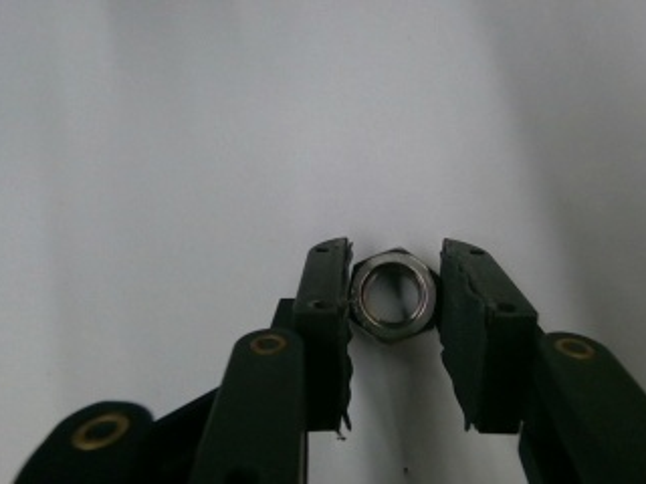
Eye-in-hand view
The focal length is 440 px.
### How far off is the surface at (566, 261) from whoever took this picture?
Approx. 10.8 centimetres

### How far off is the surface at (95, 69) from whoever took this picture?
Approx. 14.1 centimetres

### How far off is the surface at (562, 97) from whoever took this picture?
Approx. 11.7 centimetres

